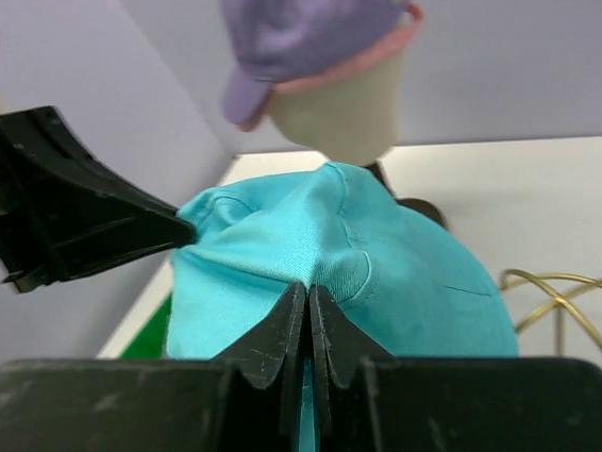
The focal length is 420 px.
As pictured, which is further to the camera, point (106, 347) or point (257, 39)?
point (106, 347)

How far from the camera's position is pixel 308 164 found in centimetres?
96.4

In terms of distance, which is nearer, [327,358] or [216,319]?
[327,358]

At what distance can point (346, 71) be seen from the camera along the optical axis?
1.336 feet

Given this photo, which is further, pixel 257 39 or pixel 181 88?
pixel 181 88

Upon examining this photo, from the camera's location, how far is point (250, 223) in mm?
191

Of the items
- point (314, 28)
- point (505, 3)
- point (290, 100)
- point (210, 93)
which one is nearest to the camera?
point (314, 28)

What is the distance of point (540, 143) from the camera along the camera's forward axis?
707mm

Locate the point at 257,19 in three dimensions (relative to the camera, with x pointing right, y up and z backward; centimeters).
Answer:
(-4.0, 19.4, -39.6)

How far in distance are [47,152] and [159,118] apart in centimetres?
80.0

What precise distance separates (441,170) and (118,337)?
28.21 inches

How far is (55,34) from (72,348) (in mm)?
615

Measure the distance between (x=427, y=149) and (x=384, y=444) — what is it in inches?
33.40

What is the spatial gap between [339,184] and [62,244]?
16.7cm

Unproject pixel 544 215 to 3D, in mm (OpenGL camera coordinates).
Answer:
(361, 16, -612)

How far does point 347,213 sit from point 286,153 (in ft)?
2.839

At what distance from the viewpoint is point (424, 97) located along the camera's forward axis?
2.509ft

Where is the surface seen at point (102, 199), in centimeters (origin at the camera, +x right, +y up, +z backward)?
(-11.4, 1.5, -24.1)

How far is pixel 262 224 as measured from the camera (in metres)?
0.184

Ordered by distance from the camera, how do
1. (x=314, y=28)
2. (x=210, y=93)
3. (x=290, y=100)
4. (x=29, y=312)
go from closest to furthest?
(x=314, y=28)
(x=290, y=100)
(x=29, y=312)
(x=210, y=93)

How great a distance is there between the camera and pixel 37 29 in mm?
768

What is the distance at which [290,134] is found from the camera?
0.508 meters

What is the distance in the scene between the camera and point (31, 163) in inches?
8.89
